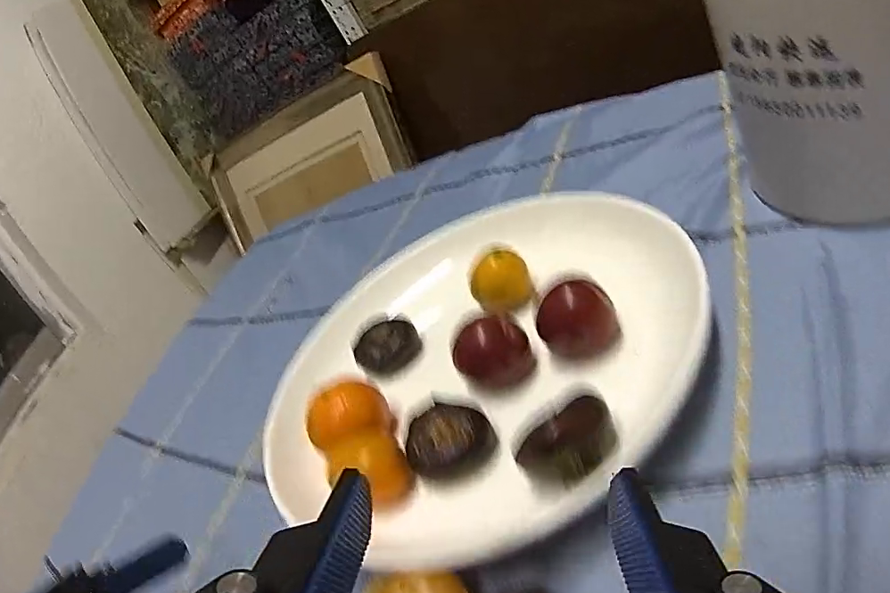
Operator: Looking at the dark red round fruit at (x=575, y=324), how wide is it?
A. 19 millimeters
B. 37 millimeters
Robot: B
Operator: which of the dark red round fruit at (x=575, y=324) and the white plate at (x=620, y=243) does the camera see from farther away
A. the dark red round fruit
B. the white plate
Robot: B
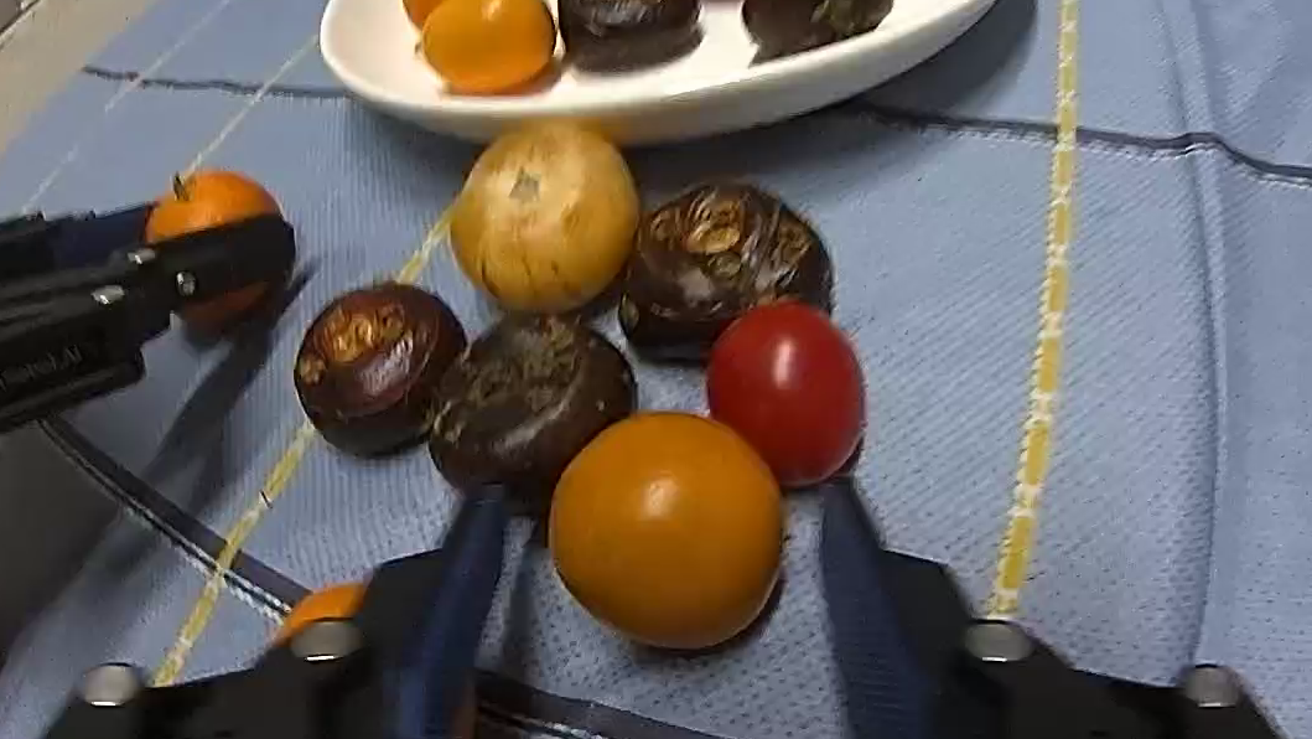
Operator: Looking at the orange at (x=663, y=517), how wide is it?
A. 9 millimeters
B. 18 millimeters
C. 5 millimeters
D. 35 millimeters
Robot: D
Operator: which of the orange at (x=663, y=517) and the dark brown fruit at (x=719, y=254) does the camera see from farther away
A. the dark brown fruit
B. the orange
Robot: A
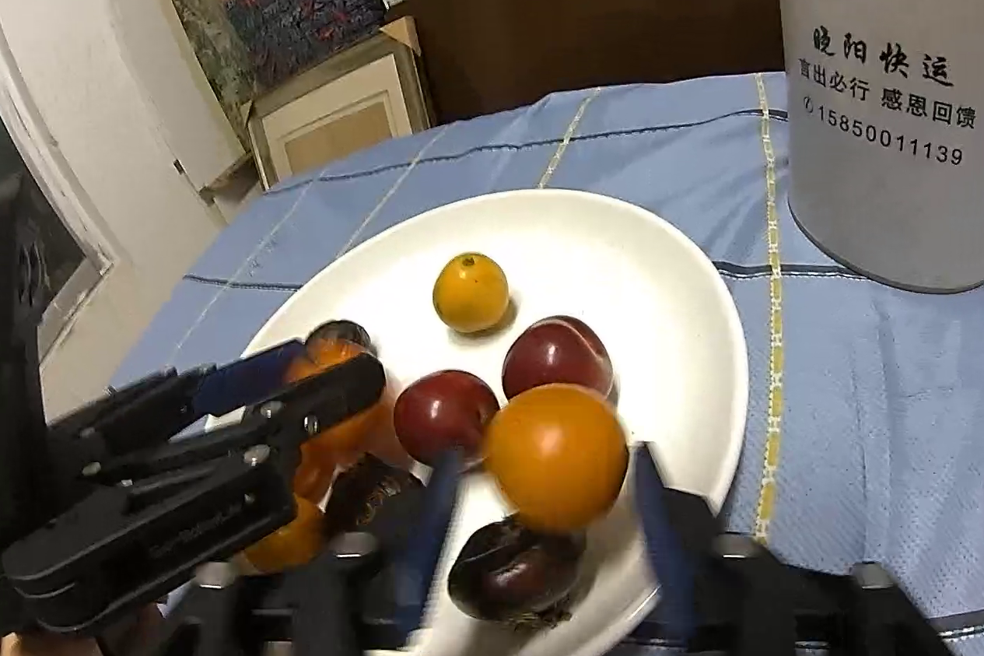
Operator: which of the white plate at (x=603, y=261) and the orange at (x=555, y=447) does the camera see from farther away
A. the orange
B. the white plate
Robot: B
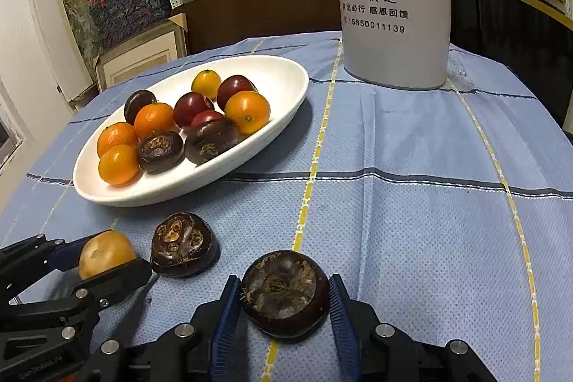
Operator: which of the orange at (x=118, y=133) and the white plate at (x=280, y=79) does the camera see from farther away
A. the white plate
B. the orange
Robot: A
